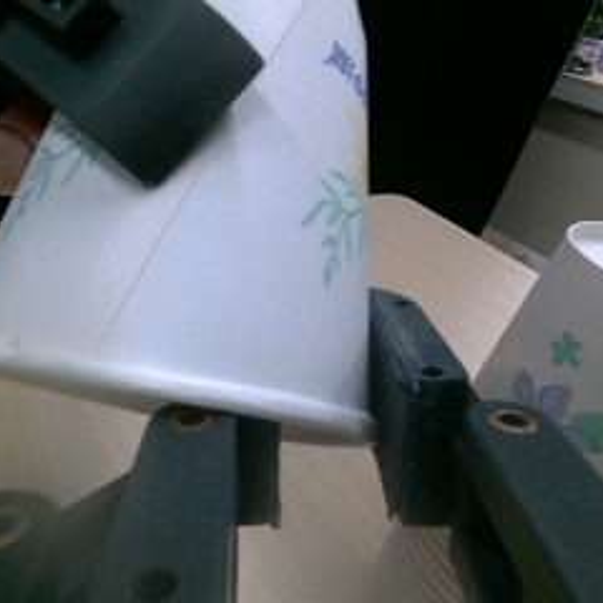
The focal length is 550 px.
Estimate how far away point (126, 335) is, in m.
0.069
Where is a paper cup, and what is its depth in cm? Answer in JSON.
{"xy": [167, 295], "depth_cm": 7.1}
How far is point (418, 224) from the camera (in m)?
0.615
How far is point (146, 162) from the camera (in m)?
0.074
